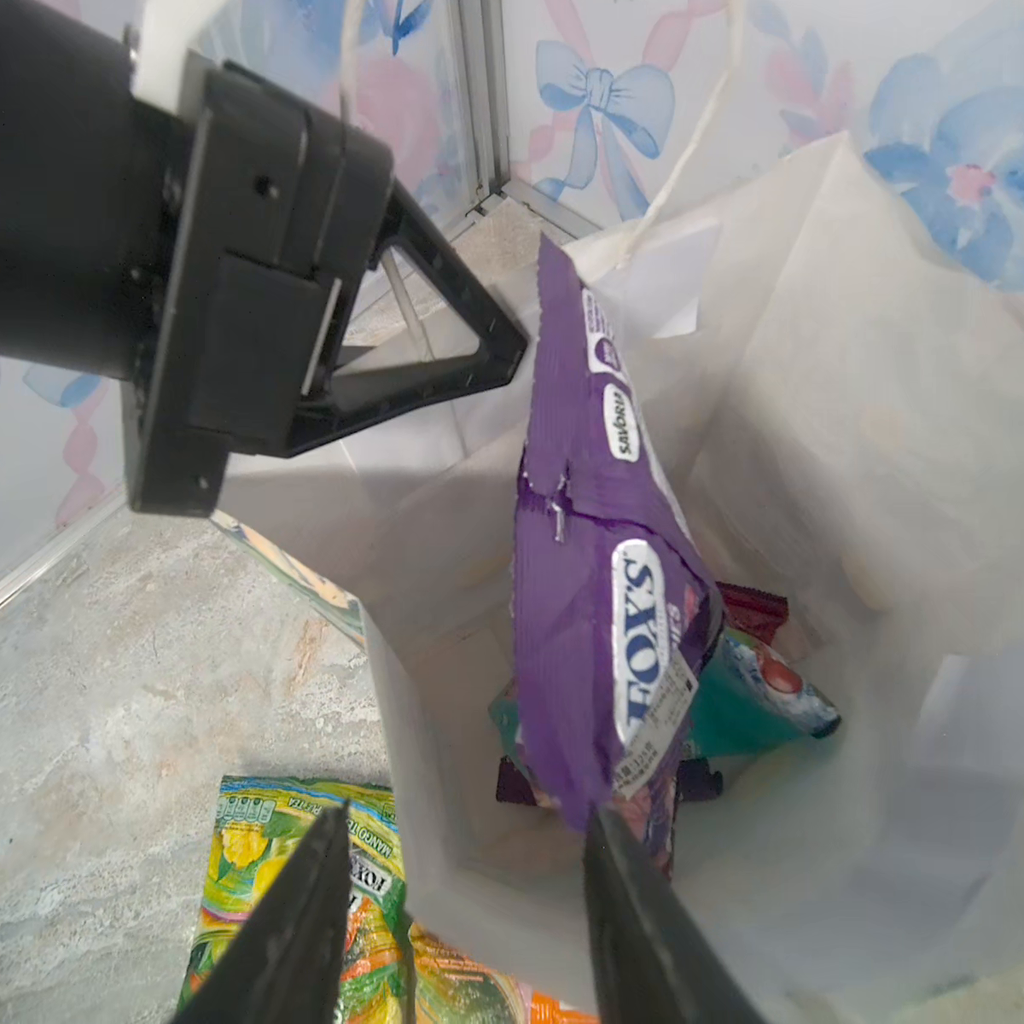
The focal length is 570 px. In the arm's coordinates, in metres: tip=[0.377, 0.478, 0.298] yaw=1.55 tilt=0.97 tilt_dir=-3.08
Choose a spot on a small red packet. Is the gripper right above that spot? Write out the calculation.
Small red packet: pixel (755, 607)
Where the gripper would land: (513, 847)
Offset right in the image: about 0.137 m
Offset up in the image: about 0.105 m
Image right, in the arm's axes = (cos(yaw), sin(yaw)) = (cos(1.55), sin(1.55)) = (0.021, 1.000)
Image up, in the arm's axes = (-sin(yaw), cos(yaw)) = (-1.000, 0.021)
Move = offset right * image right + offset up * image up = 0.137 * (0.021, 1.000) + 0.105 * (-1.000, 0.021) = (-0.102, 0.139) m
New position = tip + move = (0.377, 0.478) + (-0.102, 0.139) = (0.275, 0.617) m
Distance to move = sqrt((-0.102)^2 + 0.139^2) = 0.172 m
Lined up (within 0.02 m)? 0.172 >= 0.02, so no
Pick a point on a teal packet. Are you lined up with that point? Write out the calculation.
Teal packet: pixel (765, 692)
Where the gripper would land: (513, 847)
Offset right in the image: about 0.104 m
Offset up in the image: about 0.048 m
Image right, in the arm's axes = (cos(yaw), sin(yaw)) = (cos(1.55), sin(1.55)) = (0.021, 1.000)
Image up, in the arm's axes = (-sin(yaw), cos(yaw)) = (-1.000, 0.021)
Move = offset right * image right + offset up * image up = 0.104 * (0.021, 1.000) + 0.048 * (-1.000, 0.021) = (-0.046, 0.105) m
New position = tip + move = (0.377, 0.478) + (-0.046, 0.105) = (0.331, 0.583) m
Distance to move = sqrt((-0.046)^2 + 0.105^2) = 0.115 m
Lined up (within 0.02 m)? 0.115 >= 0.02, so no
